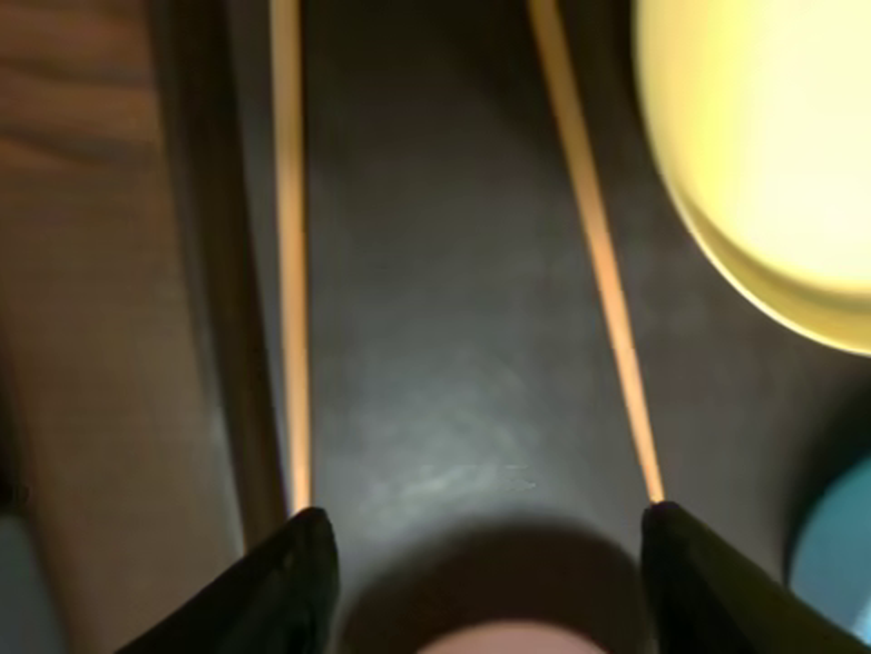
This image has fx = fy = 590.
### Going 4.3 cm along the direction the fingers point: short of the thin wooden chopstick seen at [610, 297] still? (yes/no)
yes

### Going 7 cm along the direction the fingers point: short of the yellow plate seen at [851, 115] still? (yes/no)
yes

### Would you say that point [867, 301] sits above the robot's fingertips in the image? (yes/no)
yes

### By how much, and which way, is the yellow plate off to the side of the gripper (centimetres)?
right by 10.5 cm

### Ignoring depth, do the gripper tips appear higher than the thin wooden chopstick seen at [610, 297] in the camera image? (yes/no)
no

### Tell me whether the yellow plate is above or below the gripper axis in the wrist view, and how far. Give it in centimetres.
up by 5.4 cm

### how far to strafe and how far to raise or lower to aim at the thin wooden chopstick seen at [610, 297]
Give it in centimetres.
right by 3.9 cm; up by 0.5 cm

